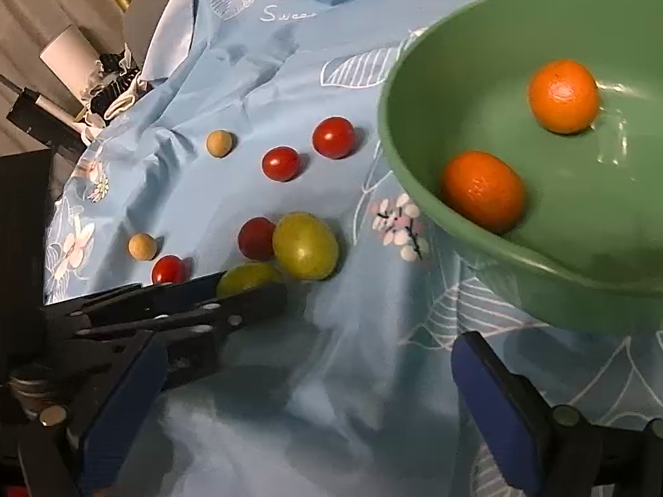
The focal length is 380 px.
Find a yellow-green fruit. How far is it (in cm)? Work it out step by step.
Position in the image: (306, 247)
Edges: (279, 221), (331, 273)
Span in pixels = √((331 - 279)² + (273 - 221)²) = 74 px
Real span ≈ 4.2 cm
Distance = focal length × real span / span in pixels = 380 × 4.2 / 74 = 21.6 cm
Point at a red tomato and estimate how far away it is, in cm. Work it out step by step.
Position in the image: (334, 137)
Edges: (312, 137), (356, 137)
Span in pixels = 356 - 312 = 44 px
Real span ≈ 3.2 cm
Distance = focal length × real span / span in pixels = 380 × 3.2 / 44 = 27.6 cm
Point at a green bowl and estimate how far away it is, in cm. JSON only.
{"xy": [611, 202], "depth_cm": 15.4}
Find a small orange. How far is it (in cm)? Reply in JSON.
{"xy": [562, 95], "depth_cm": 17.1}
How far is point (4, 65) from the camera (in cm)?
114.6
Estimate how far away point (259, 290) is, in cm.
19.3
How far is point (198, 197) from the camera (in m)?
0.345
